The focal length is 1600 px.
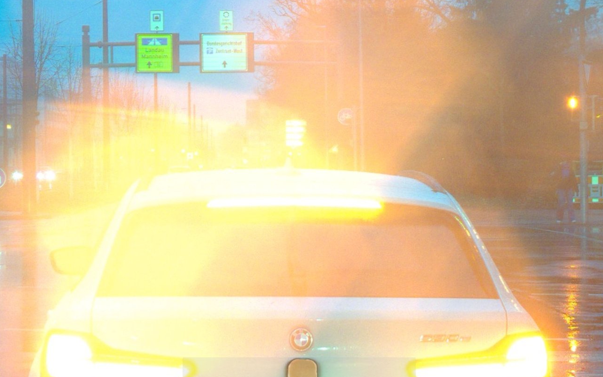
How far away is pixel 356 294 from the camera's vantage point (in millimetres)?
4916

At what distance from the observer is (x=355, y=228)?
488 cm

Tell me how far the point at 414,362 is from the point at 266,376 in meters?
0.45

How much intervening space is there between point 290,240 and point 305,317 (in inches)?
9.4

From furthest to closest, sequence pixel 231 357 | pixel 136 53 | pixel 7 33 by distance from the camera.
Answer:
pixel 136 53
pixel 7 33
pixel 231 357

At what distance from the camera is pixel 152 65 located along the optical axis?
68.9 meters

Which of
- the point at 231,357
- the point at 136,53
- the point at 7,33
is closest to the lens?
the point at 231,357

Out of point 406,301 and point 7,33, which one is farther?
point 7,33

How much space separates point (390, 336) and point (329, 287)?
236 millimetres

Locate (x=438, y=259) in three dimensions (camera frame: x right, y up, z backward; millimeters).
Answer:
(417, -213, -4882)

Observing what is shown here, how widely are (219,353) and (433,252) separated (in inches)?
28.5

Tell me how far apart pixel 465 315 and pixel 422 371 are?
0.72 feet

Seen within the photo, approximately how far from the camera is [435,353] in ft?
16.0

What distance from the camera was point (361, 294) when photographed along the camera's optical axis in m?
4.90

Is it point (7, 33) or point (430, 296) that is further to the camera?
point (7, 33)

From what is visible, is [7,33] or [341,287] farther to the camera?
[7,33]

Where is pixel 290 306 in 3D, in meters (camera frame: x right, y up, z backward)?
(-0.03, -0.36, -4.88)

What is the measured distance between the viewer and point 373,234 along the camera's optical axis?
4927 mm

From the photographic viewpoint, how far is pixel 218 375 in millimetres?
4853

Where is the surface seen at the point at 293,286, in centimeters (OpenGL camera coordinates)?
(-2, -30, -490)

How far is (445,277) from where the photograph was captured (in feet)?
16.1

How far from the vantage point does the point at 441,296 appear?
16.1 feet

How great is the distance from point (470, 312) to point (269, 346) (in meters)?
0.63
